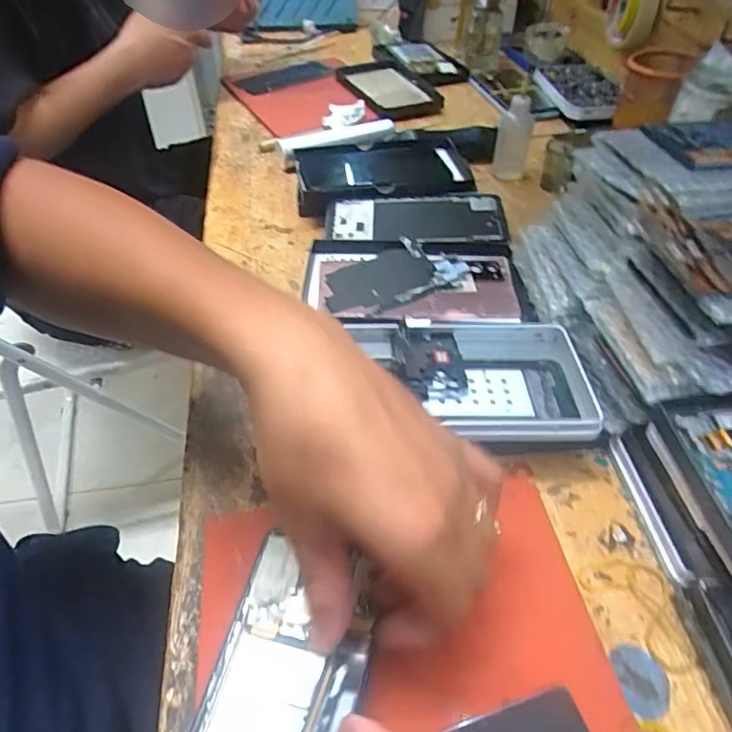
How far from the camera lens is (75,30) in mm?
575

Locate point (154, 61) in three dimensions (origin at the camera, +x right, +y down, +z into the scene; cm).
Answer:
(-25.0, -35.9, 62.7)

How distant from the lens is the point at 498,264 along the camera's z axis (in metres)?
0.450

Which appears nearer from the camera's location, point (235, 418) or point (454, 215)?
point (235, 418)

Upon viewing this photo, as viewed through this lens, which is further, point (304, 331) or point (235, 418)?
point (235, 418)

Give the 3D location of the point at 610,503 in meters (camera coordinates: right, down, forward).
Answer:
(0.152, 0.085, 0.331)

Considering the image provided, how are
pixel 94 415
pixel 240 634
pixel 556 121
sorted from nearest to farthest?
pixel 240 634 < pixel 556 121 < pixel 94 415

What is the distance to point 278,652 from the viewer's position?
26.1 centimetres

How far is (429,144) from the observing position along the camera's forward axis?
0.590 metres

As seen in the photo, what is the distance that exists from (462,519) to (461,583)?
0.089ft

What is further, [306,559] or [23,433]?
[23,433]

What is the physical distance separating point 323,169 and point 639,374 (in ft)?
1.257

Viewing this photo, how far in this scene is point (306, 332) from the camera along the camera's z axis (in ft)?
0.730

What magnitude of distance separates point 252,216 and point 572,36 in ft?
1.672

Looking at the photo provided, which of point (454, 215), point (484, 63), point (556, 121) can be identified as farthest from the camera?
point (484, 63)

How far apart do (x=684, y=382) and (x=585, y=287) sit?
0.095 m

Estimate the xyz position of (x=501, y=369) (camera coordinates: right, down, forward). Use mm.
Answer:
(94, 2, 369)

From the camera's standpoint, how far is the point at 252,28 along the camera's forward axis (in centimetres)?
86.8

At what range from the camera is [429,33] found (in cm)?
91.6

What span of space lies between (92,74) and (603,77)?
23.44 inches

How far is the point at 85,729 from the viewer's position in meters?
0.301

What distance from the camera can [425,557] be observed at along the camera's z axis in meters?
0.203

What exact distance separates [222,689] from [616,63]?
0.806 m
